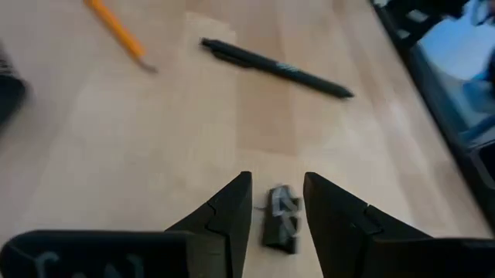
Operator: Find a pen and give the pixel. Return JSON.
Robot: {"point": [276, 68]}
